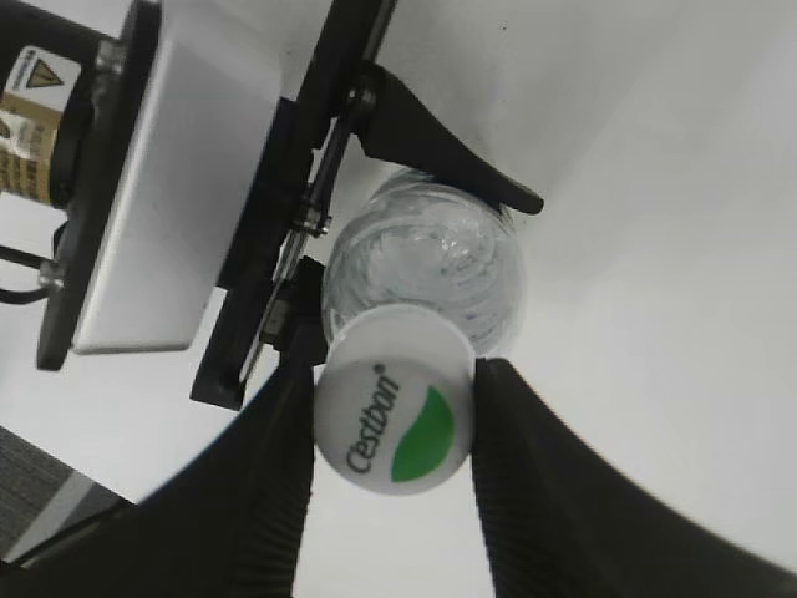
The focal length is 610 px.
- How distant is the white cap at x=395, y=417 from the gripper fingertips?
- 0.2in from the fingertips.
